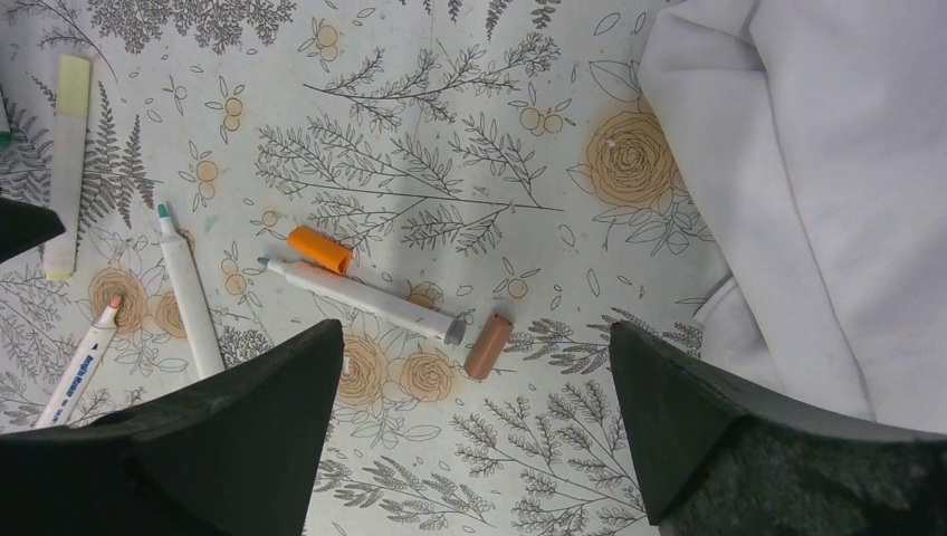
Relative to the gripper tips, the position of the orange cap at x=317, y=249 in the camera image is higher.
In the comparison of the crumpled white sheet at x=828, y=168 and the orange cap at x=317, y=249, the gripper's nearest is the orange cap.
